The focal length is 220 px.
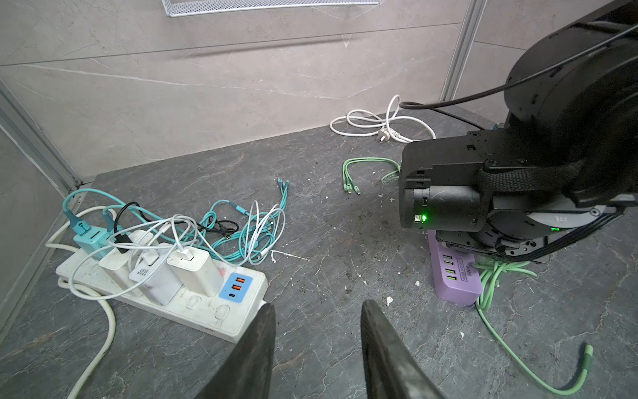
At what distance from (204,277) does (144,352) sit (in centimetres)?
11.7

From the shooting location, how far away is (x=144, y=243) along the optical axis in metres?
0.282

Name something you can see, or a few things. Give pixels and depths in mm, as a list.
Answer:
- white power strip (193, 308): 276 mm

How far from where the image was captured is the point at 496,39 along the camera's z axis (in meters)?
0.693

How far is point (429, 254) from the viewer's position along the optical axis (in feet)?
1.185

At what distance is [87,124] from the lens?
508 mm

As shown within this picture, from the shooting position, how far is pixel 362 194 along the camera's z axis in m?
0.469

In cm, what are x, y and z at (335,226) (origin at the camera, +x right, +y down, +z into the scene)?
(3.1, 6.4, 40.9)

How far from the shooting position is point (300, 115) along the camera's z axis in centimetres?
69.1

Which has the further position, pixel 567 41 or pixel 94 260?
pixel 94 260

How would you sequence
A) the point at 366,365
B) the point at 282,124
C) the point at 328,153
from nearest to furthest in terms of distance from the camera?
the point at 366,365 < the point at 328,153 < the point at 282,124

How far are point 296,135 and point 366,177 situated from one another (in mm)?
261

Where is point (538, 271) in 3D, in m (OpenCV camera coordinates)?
(0.331, 0.117, 0.336)

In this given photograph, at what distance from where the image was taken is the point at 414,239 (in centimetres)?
38.4

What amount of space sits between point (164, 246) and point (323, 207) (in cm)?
26.4

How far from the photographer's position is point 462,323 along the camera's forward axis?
0.287 m

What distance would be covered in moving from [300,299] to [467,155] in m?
0.262

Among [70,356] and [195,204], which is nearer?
[70,356]
